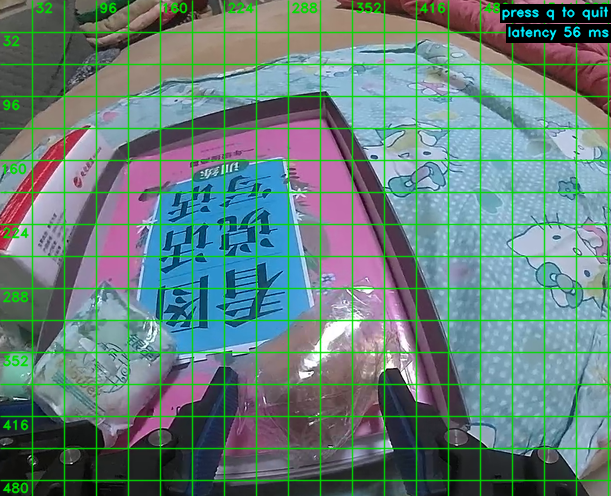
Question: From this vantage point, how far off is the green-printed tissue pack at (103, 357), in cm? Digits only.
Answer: 13.2

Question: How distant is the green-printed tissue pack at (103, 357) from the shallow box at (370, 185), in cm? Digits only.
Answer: 18.7

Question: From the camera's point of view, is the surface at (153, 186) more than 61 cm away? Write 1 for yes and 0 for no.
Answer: 0

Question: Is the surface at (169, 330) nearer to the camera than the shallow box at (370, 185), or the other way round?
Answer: surface at (169, 330)

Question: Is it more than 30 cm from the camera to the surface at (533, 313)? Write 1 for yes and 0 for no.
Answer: 0

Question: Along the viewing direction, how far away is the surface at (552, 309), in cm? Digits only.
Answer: 14.9

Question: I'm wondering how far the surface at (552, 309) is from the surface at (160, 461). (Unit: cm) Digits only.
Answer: 20.4

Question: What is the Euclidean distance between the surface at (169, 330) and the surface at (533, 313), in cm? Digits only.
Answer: 21.4

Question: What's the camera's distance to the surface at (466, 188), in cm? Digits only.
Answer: 21.8

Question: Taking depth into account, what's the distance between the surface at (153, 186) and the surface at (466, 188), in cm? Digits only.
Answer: 26.8

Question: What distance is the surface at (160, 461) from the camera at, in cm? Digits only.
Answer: 6.1

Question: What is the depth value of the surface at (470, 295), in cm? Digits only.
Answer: 16.2

